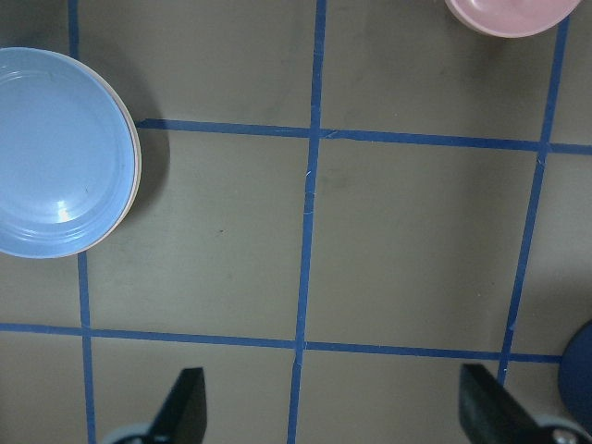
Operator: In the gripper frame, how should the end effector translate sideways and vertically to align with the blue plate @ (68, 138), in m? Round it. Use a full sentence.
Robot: In the tool frame, pointing the fingers straight at the blue plate @ (68, 138) calls for a shift of 0.25 m left and 0.11 m up.
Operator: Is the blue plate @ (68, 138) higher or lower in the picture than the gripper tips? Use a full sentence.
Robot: The blue plate @ (68, 138) is higher in the picture.
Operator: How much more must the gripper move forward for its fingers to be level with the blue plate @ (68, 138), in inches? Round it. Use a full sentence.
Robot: The axial distance from the jaws to the blue plate @ (68, 138) is 12 in.
